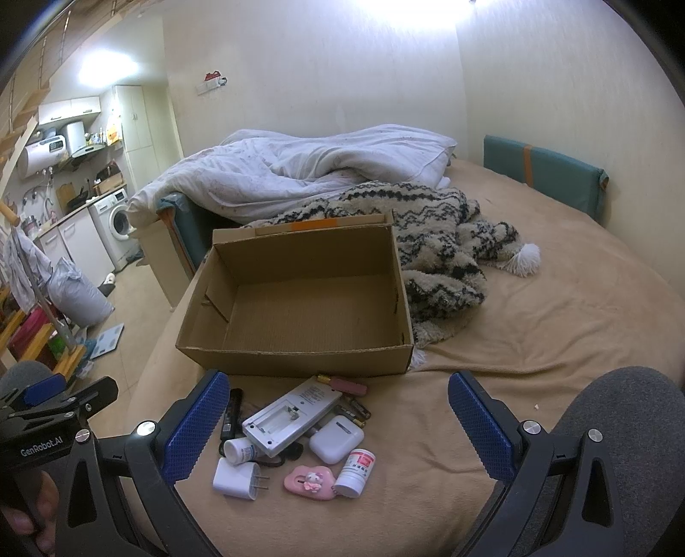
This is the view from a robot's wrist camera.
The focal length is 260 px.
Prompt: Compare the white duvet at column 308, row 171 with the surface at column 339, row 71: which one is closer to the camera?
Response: The white duvet at column 308, row 171.

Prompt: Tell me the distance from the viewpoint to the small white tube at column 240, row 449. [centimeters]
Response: 22.1 centimeters.

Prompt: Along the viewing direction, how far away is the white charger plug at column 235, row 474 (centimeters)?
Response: 21.1 centimeters.

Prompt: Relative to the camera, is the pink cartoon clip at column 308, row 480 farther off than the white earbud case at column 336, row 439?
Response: Nope.

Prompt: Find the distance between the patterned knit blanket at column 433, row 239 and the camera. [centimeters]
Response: 42.2 centimeters.

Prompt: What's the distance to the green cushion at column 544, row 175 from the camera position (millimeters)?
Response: 858 millimeters.

